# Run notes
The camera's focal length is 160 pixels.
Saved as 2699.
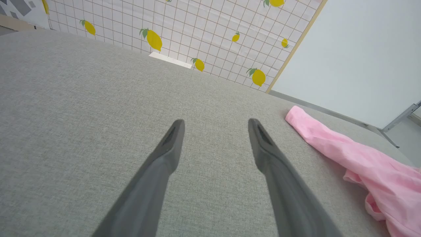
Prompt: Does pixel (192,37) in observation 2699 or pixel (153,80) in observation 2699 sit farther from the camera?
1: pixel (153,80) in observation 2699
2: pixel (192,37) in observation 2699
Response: 2

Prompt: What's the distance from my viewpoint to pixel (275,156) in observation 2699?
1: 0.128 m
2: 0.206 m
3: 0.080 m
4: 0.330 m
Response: 3

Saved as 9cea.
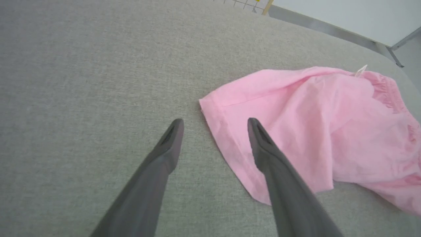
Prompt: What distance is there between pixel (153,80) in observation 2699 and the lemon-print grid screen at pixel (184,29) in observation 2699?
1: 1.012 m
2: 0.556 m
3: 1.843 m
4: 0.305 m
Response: 2

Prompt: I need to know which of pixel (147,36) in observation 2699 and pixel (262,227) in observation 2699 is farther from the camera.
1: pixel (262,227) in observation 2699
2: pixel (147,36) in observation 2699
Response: 2

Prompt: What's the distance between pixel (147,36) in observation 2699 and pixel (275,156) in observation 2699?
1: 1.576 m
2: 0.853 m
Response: 2

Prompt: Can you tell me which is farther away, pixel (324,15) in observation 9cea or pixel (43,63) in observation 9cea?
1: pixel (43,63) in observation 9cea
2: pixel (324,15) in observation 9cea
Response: 2

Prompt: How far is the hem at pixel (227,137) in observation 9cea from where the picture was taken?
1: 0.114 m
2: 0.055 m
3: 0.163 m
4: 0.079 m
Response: 3

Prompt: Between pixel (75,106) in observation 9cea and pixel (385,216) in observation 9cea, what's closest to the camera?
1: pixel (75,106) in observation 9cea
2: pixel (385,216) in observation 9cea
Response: 1

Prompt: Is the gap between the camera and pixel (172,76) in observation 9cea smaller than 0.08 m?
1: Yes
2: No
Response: 2

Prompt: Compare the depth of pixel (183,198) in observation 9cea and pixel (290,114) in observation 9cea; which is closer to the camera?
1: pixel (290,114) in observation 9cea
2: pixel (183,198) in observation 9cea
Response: 2

